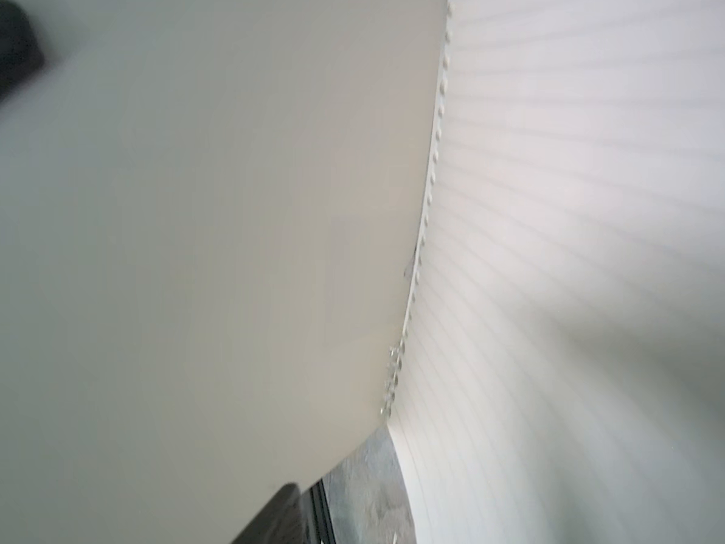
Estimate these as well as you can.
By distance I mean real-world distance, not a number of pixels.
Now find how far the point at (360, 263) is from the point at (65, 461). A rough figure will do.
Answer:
5 in
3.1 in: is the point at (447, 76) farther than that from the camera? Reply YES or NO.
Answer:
YES
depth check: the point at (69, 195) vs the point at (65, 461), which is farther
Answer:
the point at (65, 461)
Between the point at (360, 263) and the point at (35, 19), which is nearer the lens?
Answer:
the point at (35, 19)
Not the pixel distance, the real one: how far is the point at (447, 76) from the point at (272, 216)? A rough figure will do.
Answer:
4 in
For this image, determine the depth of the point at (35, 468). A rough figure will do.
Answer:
7 in
